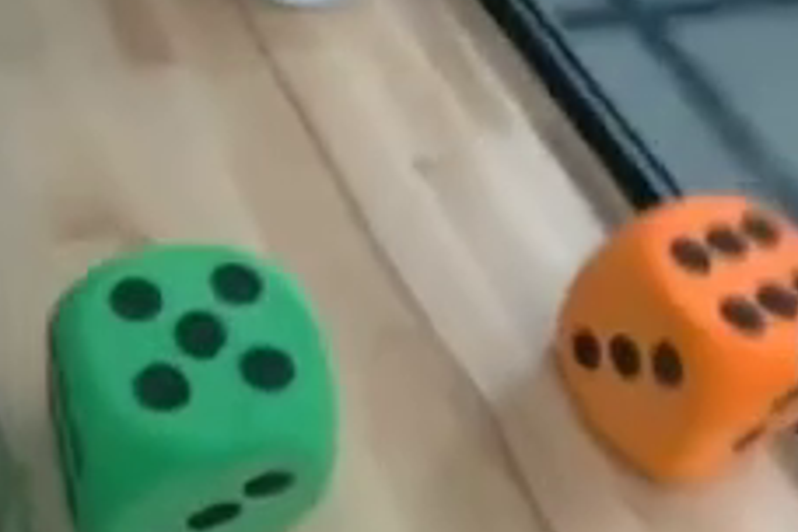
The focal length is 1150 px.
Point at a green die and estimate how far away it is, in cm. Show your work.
Pixel: (197, 414)
Endpoints: (54, 413), (333, 400)
Size in pixels = √((333 - 54)² + (413 - 400)²) = 279 px
True size ≈ 8.4 cm
Distance = focal length · true size / size in pixels = 1150 · 8.4 / 279 = 34.6 cm
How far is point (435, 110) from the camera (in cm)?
56.8
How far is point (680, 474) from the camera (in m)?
0.432
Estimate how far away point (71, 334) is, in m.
0.346
